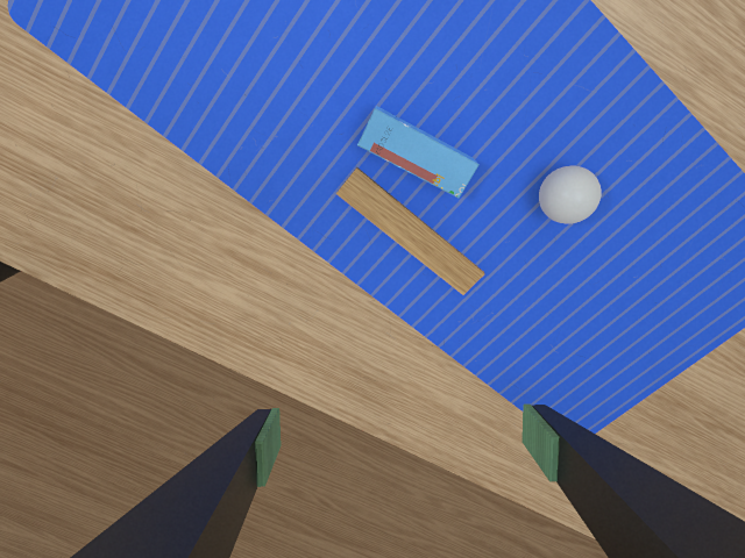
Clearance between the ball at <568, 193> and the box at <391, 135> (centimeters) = 5
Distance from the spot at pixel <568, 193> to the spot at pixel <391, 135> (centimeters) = 12
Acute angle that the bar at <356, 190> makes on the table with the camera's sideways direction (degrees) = 39
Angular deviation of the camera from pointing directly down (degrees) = 24
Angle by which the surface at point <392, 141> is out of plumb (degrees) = 90
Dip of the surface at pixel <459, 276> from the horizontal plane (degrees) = 0
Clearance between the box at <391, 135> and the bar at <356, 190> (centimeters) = 2
